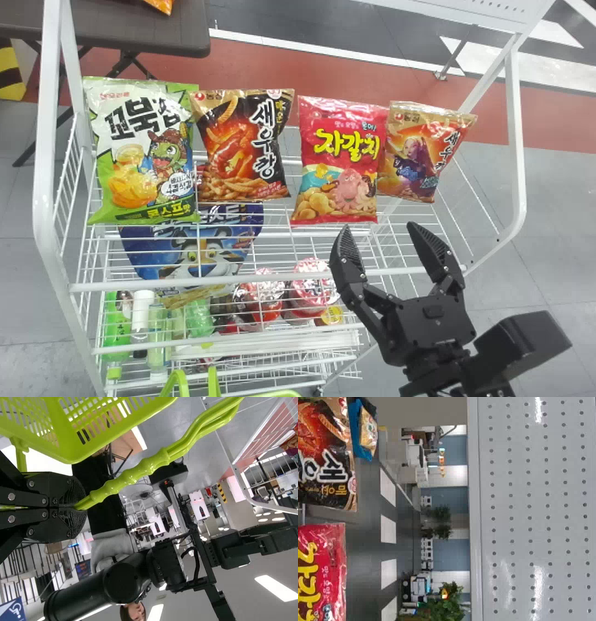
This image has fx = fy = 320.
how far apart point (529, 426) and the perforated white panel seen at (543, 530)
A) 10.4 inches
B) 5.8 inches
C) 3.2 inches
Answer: B)
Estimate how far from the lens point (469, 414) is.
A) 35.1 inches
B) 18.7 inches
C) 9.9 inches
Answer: B)
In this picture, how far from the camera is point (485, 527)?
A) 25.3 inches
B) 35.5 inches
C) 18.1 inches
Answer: C)
